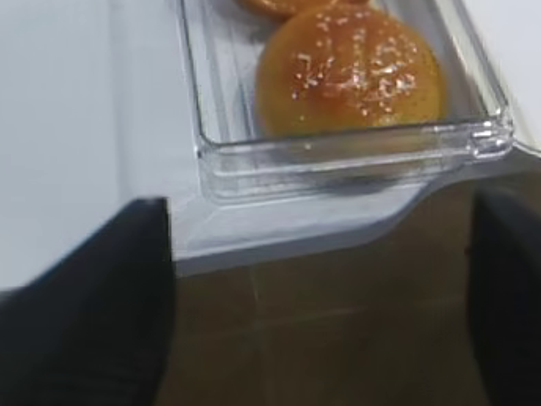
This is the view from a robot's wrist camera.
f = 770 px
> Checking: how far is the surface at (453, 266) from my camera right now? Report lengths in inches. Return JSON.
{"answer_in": 50.5}
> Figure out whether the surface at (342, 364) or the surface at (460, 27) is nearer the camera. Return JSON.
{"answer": "surface at (460, 27)"}
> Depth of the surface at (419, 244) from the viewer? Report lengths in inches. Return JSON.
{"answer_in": 51.3}
